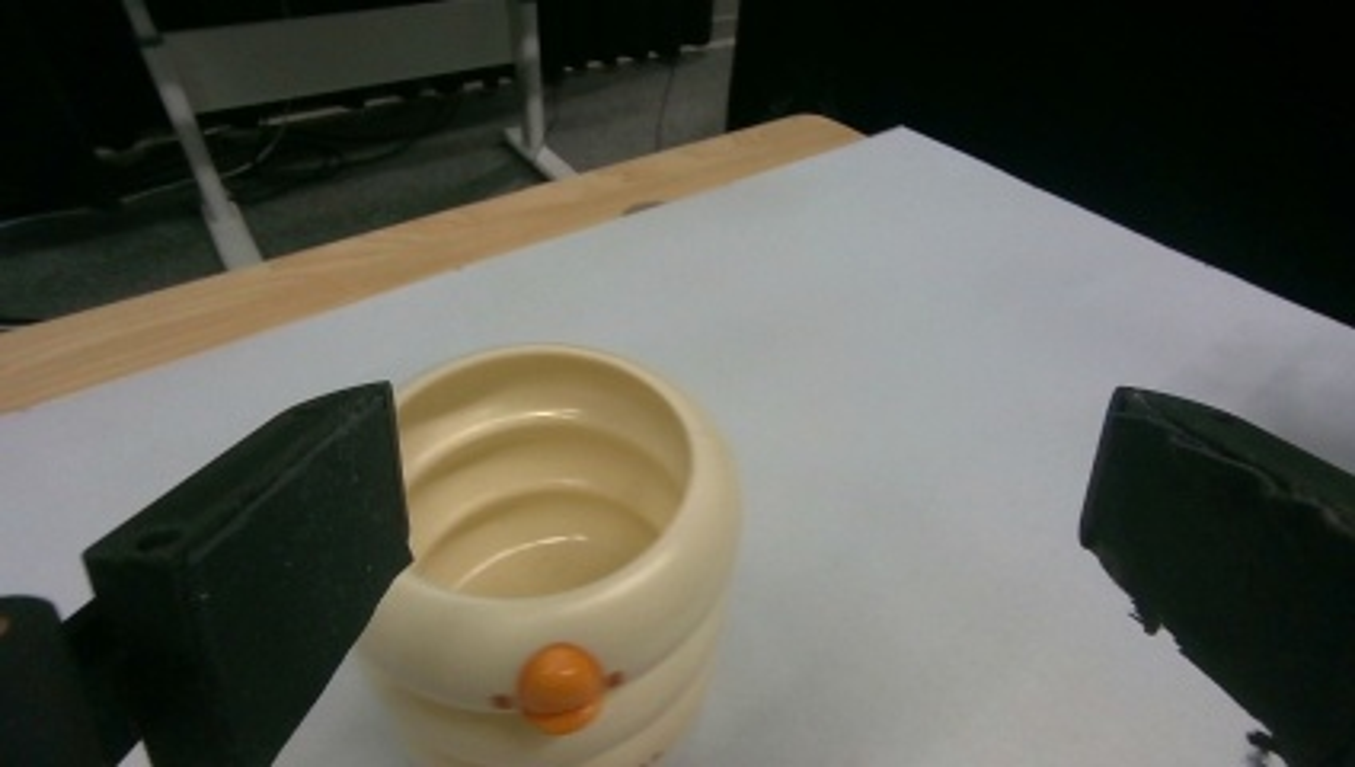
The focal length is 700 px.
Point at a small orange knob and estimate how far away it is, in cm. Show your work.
Pixel: (560, 679)
Edge pixels: (519, 688), (605, 688)
Size in pixels = 605 - 519 = 86 px
Actual size ~ 1.7 cm
Depth = focal length * actual size / size in pixels = 700 * 1.7 / 86 = 13.8 cm
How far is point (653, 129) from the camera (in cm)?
204.1
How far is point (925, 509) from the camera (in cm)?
28.8
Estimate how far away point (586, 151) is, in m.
1.892
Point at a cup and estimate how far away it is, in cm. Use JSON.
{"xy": [544, 631], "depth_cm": 13.7}
